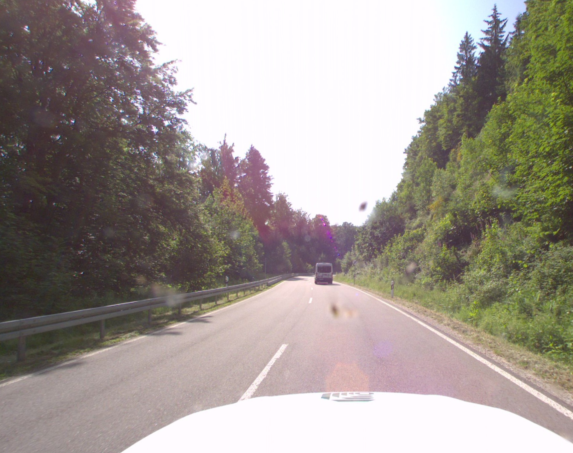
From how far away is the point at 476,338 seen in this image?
6198 millimetres

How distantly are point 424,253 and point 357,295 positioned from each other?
6442mm

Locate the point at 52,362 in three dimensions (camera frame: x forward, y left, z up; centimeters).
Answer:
(646, 417, -248)

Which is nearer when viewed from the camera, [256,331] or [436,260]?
[256,331]

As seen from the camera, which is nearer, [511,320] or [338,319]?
[511,320]

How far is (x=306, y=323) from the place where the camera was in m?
9.48

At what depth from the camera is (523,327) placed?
697cm

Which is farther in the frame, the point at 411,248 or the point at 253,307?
the point at 411,248

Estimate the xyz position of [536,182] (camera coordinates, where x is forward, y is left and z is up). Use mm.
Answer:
(12188, -10323, 1864)

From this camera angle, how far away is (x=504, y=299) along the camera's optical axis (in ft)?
31.9

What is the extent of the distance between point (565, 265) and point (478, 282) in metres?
4.10

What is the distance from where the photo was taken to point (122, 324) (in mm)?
11784

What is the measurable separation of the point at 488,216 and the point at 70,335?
69.1ft

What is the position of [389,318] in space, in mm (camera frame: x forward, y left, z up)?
(9712, -3309, -2868)

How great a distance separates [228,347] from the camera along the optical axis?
22.1ft

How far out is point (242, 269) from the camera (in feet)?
122

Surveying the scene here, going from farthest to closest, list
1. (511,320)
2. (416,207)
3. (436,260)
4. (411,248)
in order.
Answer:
(416,207)
(411,248)
(436,260)
(511,320)

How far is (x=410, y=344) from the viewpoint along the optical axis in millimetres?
6078

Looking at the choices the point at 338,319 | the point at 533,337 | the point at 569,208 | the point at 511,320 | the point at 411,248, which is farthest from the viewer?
the point at 411,248

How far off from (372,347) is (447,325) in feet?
11.2

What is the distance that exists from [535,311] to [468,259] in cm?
1225

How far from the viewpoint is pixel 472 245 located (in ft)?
59.3

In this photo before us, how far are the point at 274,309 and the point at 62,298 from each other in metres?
6.70
